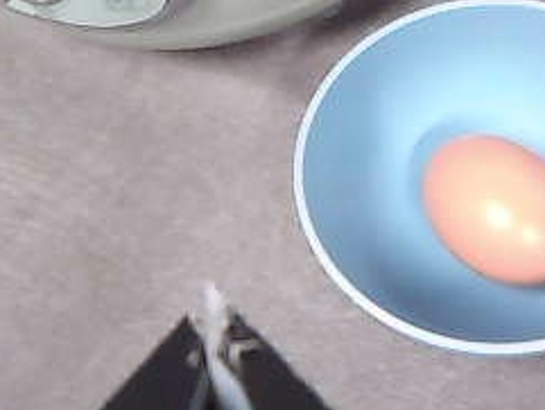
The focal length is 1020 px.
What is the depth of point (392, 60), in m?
0.35
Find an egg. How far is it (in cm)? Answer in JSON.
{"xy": [505, 209], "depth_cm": 32.4}
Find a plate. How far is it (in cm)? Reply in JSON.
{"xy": [376, 89], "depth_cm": 35.2}
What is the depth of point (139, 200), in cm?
39.8
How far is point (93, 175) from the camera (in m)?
0.41
